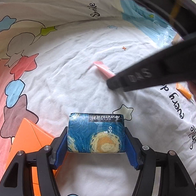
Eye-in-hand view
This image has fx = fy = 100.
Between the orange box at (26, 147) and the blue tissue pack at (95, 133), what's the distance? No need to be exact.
Roughly 10 centimeters
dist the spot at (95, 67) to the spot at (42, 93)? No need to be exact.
Roughly 11 centimeters
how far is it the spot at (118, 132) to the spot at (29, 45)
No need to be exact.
Roughly 31 centimeters
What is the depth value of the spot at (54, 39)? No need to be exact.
Roughly 21 centimeters
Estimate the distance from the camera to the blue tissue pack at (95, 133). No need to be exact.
Roughly 10 centimeters
